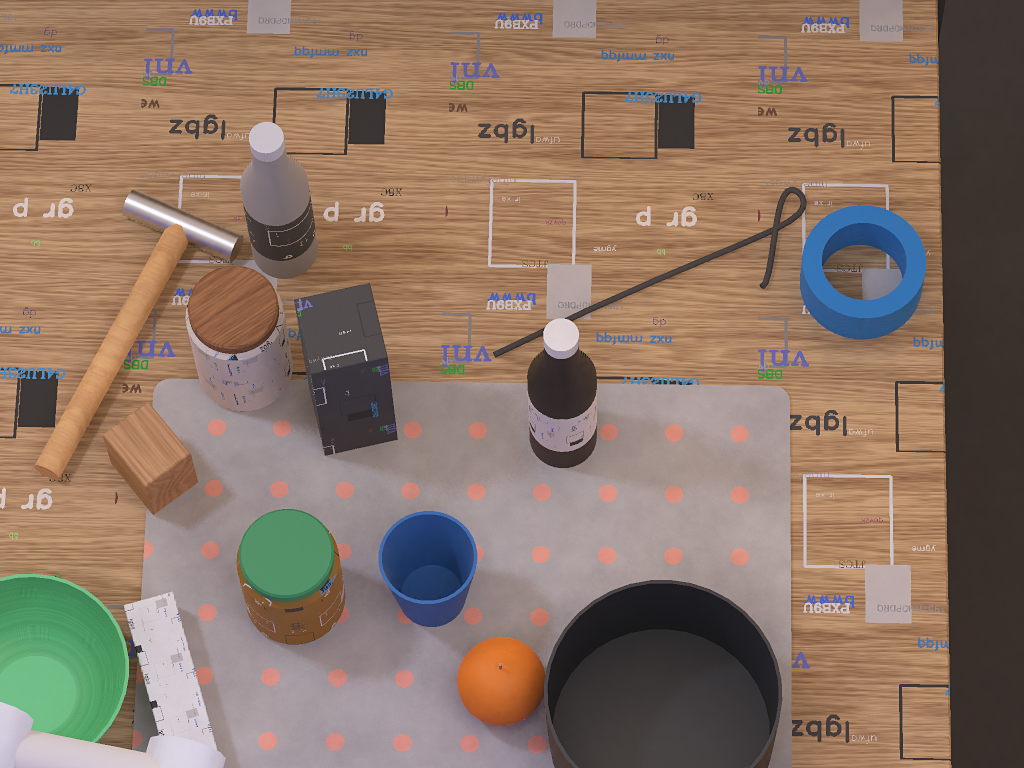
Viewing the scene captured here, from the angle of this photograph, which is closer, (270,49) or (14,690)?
(14,690)

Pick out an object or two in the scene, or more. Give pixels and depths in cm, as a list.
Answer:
- bottle (562,398): 346.0 cm
- jar (291,576): 343.7 cm

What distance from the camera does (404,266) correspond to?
367.9 cm

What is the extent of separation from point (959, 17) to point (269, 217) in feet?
3.92

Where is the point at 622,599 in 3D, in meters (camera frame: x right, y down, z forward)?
(0.094, 0.184, 3.451)

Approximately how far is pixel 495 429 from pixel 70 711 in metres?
0.45

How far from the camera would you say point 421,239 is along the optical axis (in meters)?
3.69

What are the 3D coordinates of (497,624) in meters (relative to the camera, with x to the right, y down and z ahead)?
(-0.013, 0.210, 3.543)

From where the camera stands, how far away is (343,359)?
3.44 meters

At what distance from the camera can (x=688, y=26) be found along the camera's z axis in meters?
3.77

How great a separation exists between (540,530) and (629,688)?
0.17 metres

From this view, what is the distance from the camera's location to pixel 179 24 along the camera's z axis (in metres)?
3.78

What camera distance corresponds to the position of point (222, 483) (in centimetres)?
359.9

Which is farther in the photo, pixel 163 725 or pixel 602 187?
pixel 602 187

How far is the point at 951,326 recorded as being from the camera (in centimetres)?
433.9

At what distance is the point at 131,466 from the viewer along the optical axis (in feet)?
11.58

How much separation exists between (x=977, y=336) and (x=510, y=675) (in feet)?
3.47
